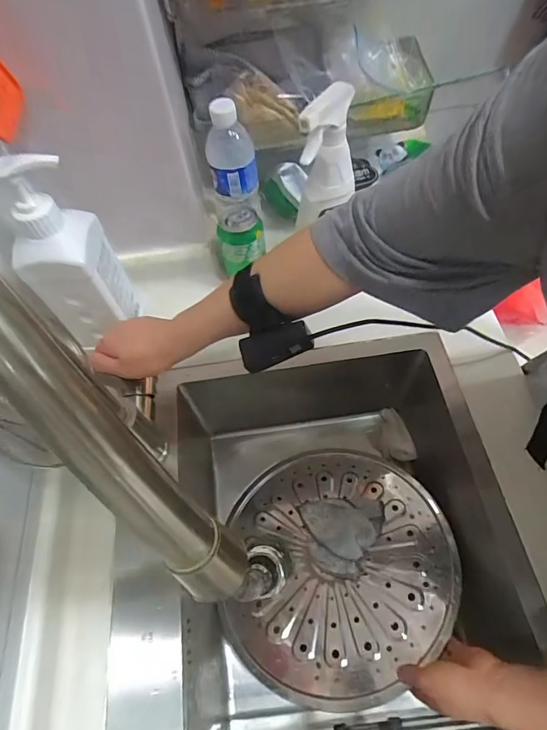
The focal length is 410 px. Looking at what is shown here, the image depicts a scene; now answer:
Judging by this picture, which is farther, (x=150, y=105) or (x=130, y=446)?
(x=150, y=105)

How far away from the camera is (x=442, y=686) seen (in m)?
0.382

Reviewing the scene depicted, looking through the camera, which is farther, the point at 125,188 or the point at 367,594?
the point at 125,188

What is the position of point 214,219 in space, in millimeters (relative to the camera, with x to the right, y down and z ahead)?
(-94, -232, 653)

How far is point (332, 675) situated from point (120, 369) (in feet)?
1.416

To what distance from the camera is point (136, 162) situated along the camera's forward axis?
58.8 cm

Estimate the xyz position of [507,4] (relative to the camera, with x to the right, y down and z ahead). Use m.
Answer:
(0.338, -0.522, 0.594)

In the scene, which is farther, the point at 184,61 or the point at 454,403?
the point at 454,403

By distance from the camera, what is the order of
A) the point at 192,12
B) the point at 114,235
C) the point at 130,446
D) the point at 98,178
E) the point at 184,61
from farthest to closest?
the point at 114,235
the point at 98,178
the point at 184,61
the point at 192,12
the point at 130,446

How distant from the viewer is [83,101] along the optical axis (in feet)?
1.610

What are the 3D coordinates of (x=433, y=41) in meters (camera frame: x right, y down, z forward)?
(0.221, -0.448, 0.570)

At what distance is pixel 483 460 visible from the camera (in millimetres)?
642

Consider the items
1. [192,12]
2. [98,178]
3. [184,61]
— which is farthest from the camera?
[98,178]

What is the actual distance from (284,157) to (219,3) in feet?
0.728

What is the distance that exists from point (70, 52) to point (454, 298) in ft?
1.496

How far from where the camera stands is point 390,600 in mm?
521

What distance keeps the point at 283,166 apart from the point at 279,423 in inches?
16.32

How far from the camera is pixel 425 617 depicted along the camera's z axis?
49.7 centimetres

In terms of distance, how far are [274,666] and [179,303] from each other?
1.678 feet

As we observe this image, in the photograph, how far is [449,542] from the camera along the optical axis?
55.3 centimetres

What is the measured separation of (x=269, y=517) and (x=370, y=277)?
42.3cm

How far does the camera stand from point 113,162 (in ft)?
1.924

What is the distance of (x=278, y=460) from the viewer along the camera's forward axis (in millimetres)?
703
